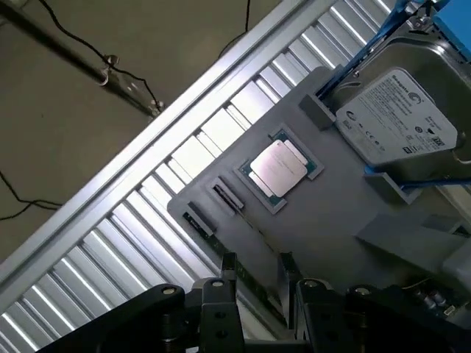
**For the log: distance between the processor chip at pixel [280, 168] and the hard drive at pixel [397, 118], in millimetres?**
About 104 mm.

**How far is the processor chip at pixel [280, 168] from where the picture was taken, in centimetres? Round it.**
About 26 cm.

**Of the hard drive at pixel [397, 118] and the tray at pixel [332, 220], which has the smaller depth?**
The hard drive.

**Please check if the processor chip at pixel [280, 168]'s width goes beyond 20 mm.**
Yep.

